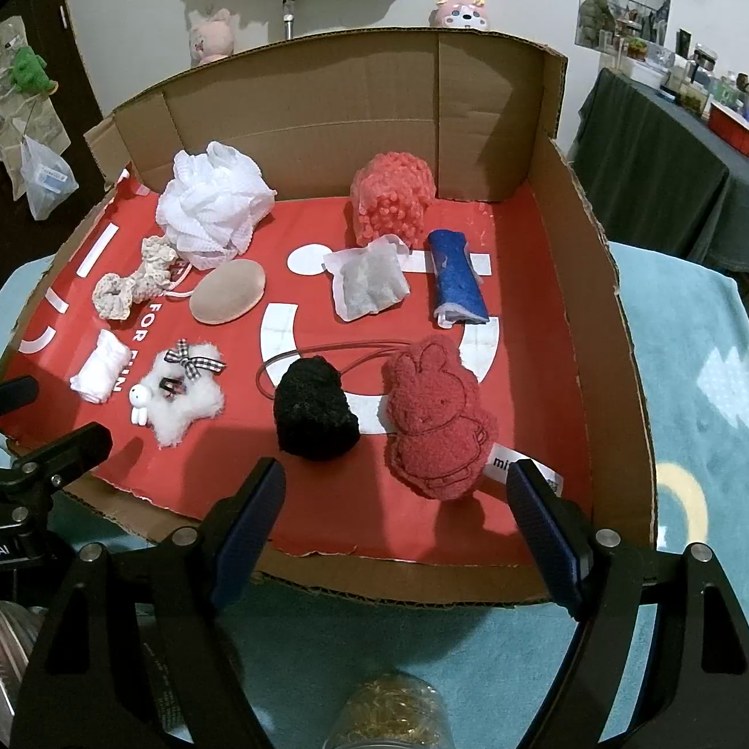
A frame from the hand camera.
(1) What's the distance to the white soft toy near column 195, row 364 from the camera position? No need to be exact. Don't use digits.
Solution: Seventeen centimetres.
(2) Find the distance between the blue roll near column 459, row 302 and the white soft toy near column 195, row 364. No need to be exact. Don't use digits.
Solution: Fifteen centimetres.
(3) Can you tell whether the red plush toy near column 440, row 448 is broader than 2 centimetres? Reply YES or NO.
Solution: YES.
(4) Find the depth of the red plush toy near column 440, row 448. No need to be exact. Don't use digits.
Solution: Thirteen centimetres.
